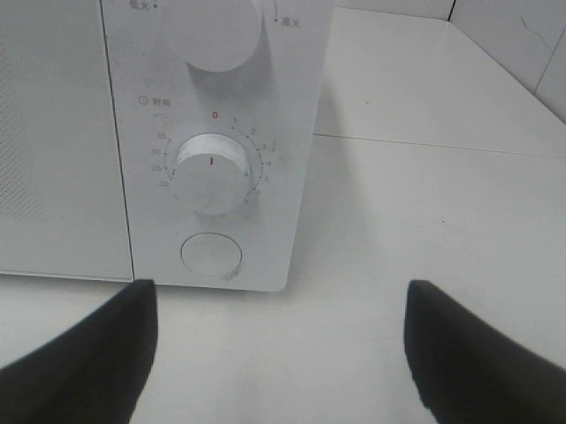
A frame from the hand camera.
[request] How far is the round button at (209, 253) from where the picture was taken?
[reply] 10.3 in
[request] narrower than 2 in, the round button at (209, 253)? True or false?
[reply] true
